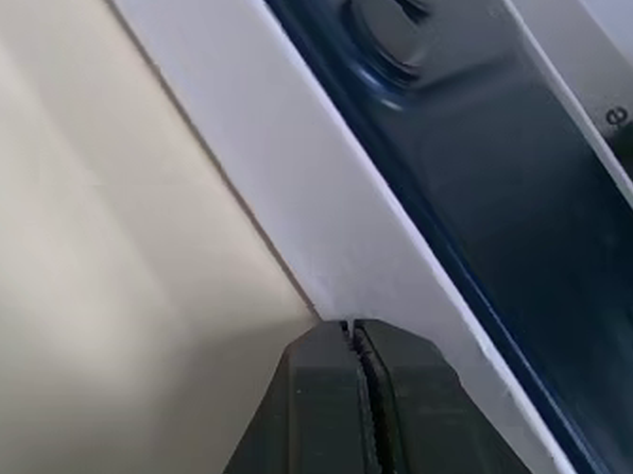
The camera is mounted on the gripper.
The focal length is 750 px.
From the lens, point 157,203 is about 103 millimeters away.
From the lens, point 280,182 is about 105 millimeters away.
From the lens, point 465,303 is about 98 millimeters away.
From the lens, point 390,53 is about 112 millimeters away.
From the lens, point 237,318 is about 104 millimeters away.
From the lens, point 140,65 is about 115 millimeters away.
